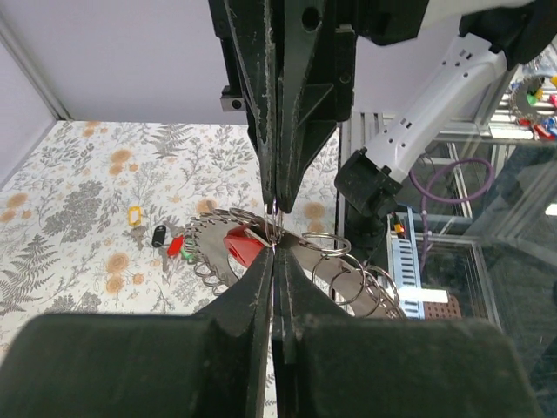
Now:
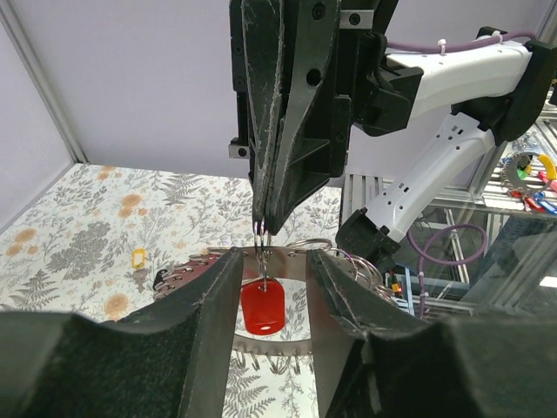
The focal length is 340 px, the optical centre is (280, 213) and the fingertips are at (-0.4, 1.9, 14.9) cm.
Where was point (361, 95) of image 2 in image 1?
[364, 5]
